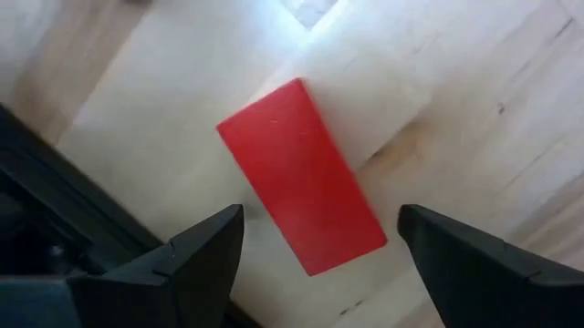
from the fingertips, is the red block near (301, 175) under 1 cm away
No.

